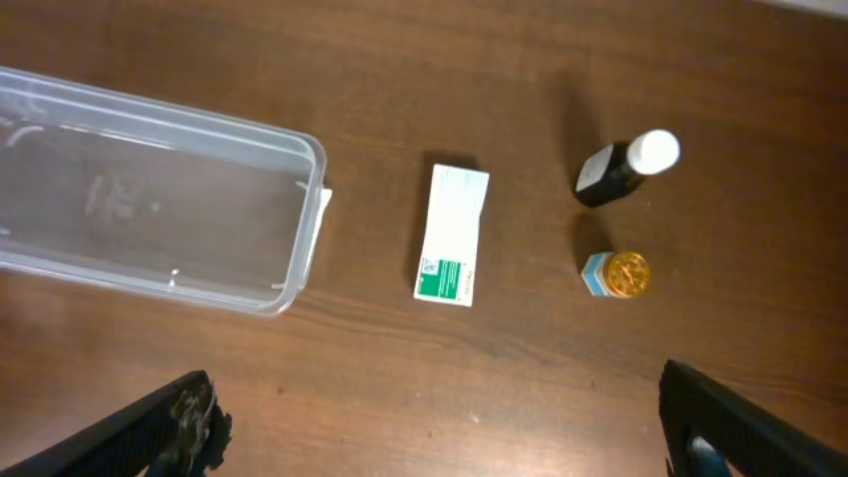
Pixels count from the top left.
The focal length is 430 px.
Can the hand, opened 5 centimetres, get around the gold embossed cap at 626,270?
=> yep
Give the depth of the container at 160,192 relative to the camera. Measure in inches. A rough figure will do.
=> approximately 15 inches
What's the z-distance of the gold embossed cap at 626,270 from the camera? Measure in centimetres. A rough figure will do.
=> approximately 37 centimetres
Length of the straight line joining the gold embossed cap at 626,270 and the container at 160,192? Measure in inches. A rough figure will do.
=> approximately 17 inches
